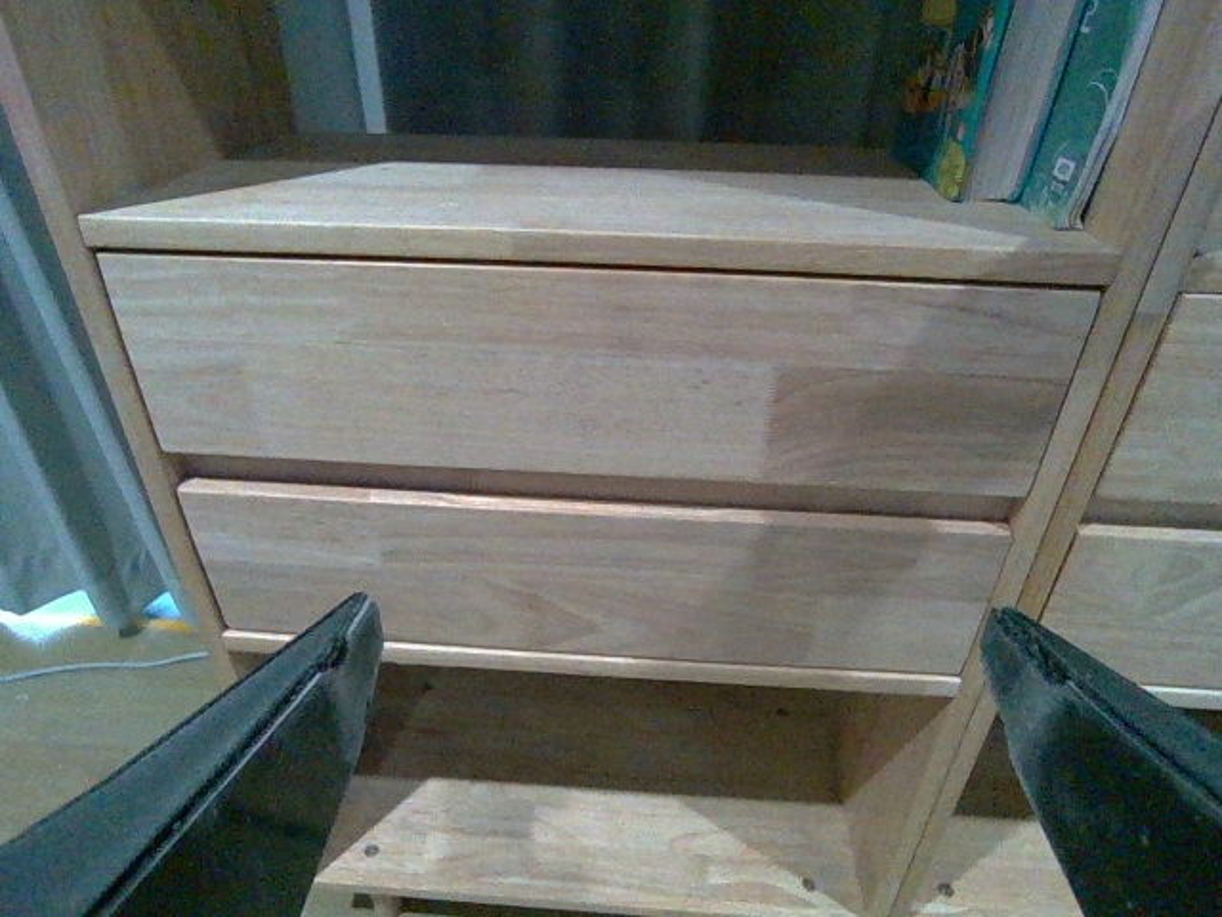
How long is it, the drawers?
=> Along its longest axis, the drawers measure 544 mm.
Need depth of the drawers from the camera.
=> The image puts the drawers at a depth of 435 mm.
